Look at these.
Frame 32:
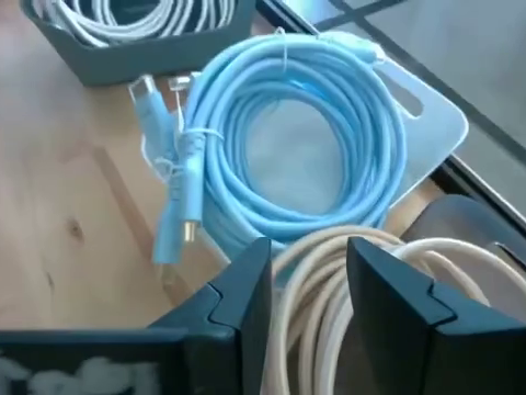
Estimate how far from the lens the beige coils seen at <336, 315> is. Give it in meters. 0.163 meters
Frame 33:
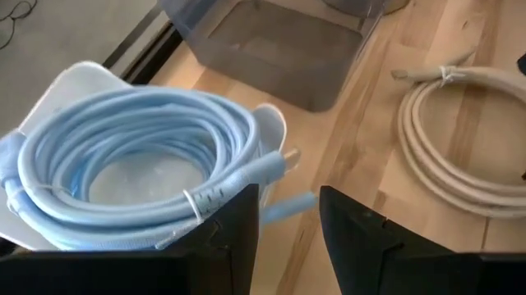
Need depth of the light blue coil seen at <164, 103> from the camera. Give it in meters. 0.203 meters
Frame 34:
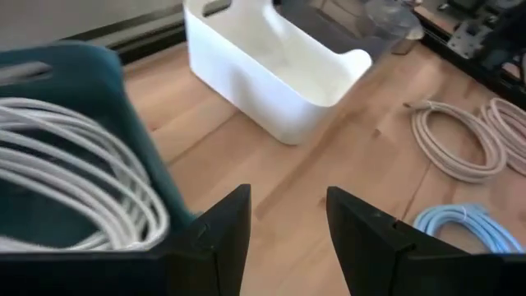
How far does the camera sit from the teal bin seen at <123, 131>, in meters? 0.252 meters
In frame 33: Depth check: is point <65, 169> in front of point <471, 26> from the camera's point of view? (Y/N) Y
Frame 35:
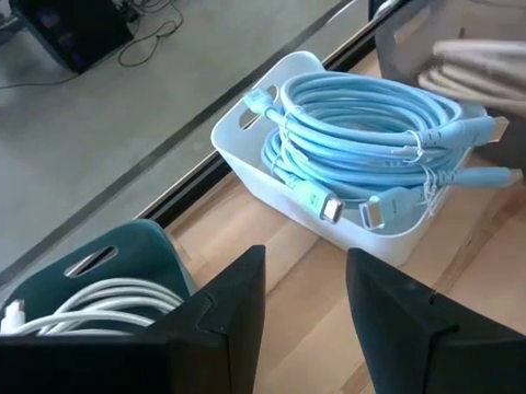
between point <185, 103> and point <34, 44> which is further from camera point <34, 44>
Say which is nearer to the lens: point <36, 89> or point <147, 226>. point <147, 226>
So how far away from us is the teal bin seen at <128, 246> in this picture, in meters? 0.306 meters
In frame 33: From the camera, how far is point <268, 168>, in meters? 0.131 meters
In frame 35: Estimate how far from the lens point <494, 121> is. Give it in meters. 0.210 meters
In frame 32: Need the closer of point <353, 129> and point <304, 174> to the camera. point <353, 129>
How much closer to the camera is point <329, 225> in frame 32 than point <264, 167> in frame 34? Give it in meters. 0.100 meters
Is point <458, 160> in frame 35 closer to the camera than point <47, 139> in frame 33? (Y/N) N
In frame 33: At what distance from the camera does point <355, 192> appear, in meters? 0.236 meters
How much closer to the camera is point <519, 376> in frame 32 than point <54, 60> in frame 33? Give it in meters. 1.530 meters
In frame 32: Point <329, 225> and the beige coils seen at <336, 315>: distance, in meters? 0.051 meters
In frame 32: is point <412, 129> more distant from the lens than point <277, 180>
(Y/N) N
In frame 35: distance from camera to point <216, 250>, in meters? 0.352 meters
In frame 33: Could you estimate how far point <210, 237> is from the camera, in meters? 0.064 meters
